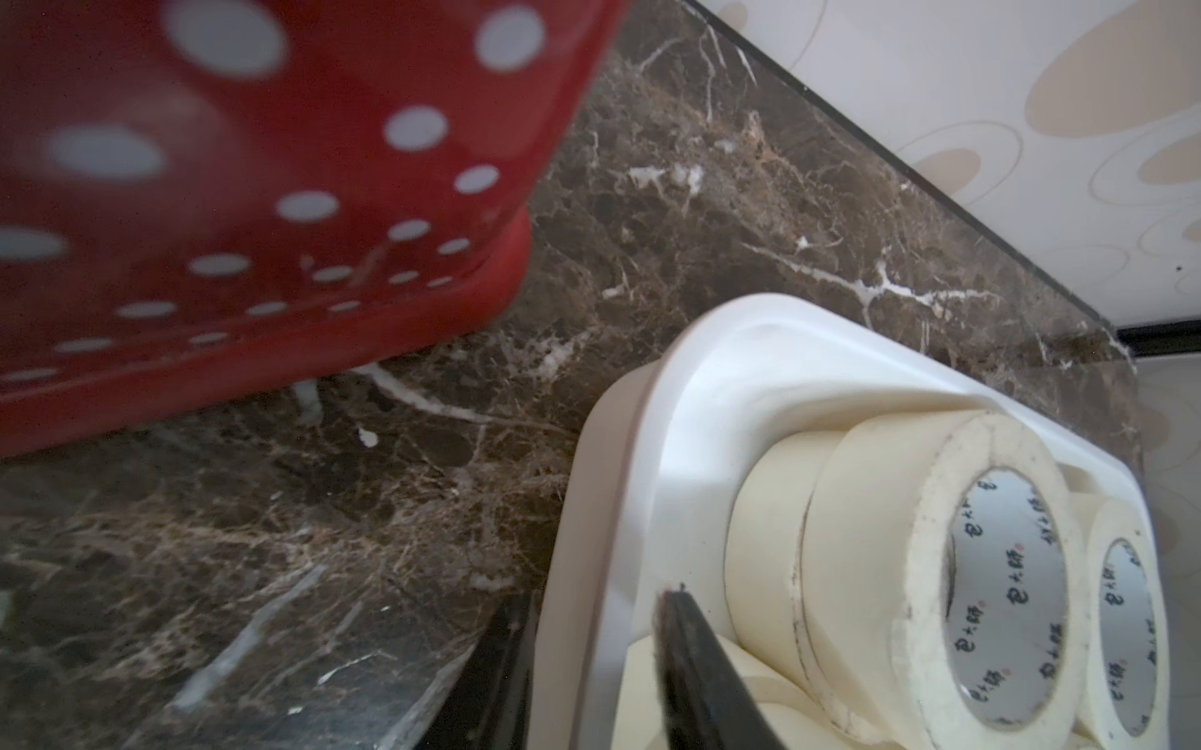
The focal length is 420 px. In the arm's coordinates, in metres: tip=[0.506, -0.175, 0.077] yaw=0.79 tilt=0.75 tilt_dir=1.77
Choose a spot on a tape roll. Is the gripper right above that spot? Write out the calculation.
Tape roll: at (863, 552)
Spot straight below the gripper: (597, 612)
Gap right in the image ≈ 0.095 m
Gap up in the image ≈ 0.002 m
Image right, in the arm's axes = (cos(yaw), sin(yaw)) = (cos(0.79), sin(0.79)) = (0.704, 0.710)
Image up, in the arm's axes = (-sin(yaw), cos(yaw)) = (-0.710, 0.704)
Move = gap right * image right + gap up * image up = 0.095 * (0.704, 0.710) + 0.002 * (-0.710, 0.704) = (0.065, 0.069) m
Target = tip + move = (0.506, -0.175) + (0.065, 0.069) = (0.571, -0.106) m
Distance to move = sqrt(0.065^2 + 0.069^2) = 0.095 m
Lined up (within 0.02 m)? 0.095 >= 0.02, so no
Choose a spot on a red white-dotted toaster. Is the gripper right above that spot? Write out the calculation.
Red white-dotted toaster: at (261, 194)
Spot straight below the gripper: (597, 612)
Gap right in the image ≈ -0.058 m
Gap up in the image ≈ 0.062 m
Image right, in the arm's axes = (cos(yaw), sin(yaw)) = (cos(0.79), sin(0.79)) = (0.704, 0.710)
Image up, in the arm's axes = (-sin(yaw), cos(yaw)) = (-0.710, 0.704)
Move = gap right * image right + gap up * image up = -0.058 * (0.704, 0.710) + 0.062 * (-0.710, 0.704) = (-0.085, 0.002) m
Target = tip + move = (0.506, -0.175) + (-0.085, 0.002) = (0.421, -0.173) m
Distance to move = sqrt((-0.085)^2 + 0.002^2) = 0.085 m
Lined up (within 0.02 m)? 0.085 >= 0.02, so no
